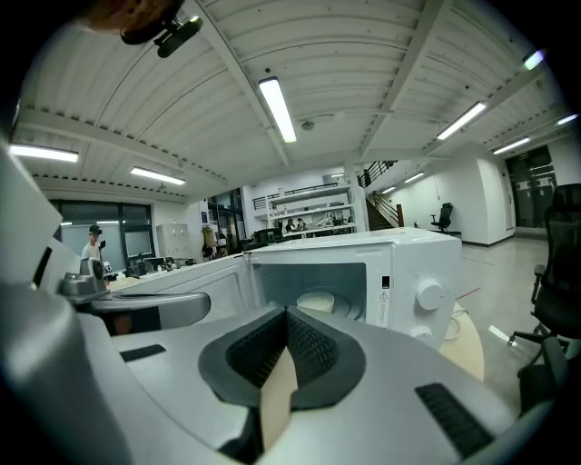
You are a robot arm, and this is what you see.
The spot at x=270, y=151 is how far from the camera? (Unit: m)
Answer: 2.751 m
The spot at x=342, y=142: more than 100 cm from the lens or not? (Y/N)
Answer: Y
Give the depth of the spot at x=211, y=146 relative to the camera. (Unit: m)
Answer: 2.144 m
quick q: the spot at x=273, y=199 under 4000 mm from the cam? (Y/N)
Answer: Y
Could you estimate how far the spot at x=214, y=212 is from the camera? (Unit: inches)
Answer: 199.1 in
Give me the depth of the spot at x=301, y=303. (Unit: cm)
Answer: 35.0 cm
